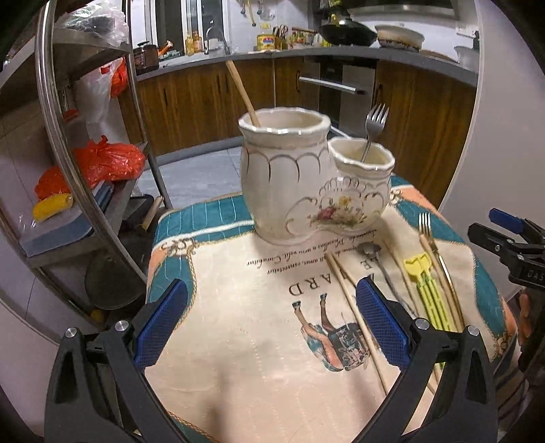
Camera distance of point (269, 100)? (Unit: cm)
That's 146.6 cm.
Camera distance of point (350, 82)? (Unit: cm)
That's 67.5 cm.
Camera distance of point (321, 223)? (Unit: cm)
That's 22.7 cm.
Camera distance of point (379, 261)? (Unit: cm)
That's 21.4 cm.
